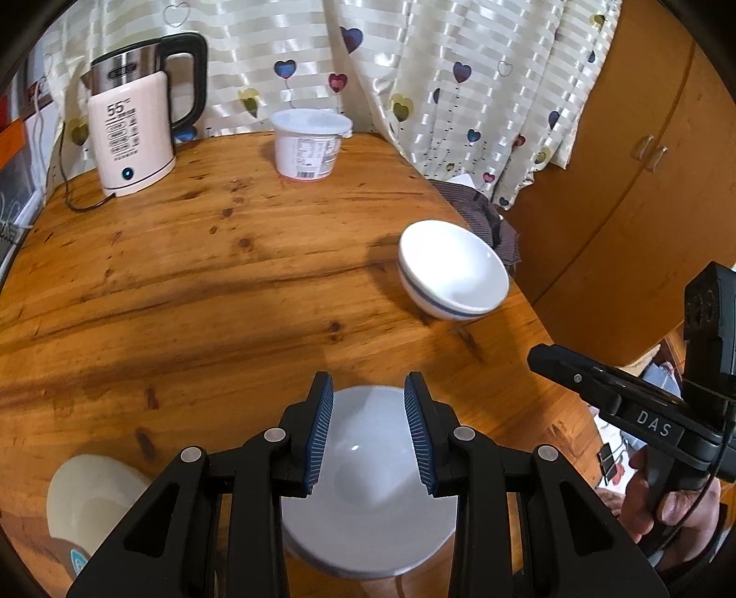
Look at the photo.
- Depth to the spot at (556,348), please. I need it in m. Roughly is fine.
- ~0.15 meters.
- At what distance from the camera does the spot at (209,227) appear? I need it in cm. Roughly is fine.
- ~29 centimeters.
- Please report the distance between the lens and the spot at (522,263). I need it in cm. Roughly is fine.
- ~95 centimeters.
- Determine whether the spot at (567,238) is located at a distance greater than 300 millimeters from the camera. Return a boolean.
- True
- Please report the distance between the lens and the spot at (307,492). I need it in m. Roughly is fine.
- ~0.07 meters.
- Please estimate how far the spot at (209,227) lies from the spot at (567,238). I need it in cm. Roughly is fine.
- ~99 centimeters.
